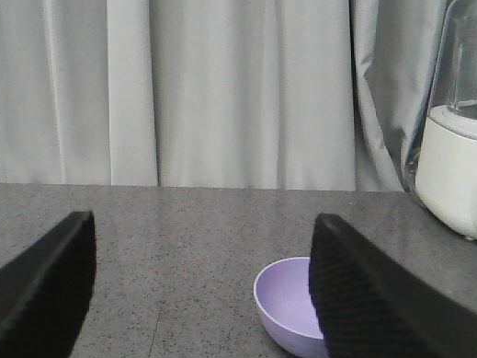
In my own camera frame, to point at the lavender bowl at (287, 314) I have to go down.
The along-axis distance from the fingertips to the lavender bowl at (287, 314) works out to 31 centimeters.
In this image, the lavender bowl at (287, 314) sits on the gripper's right.
